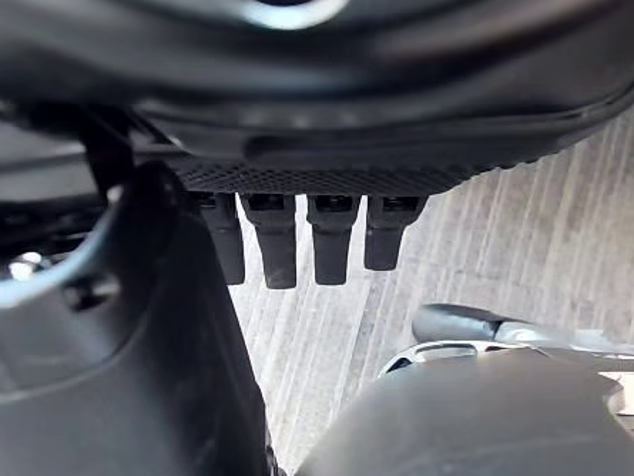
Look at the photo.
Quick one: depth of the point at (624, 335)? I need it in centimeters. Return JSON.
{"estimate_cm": 51.3}
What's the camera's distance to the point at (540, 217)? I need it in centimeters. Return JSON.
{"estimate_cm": 53.6}
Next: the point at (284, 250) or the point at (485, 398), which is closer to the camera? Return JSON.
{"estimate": "point at (485, 398)"}
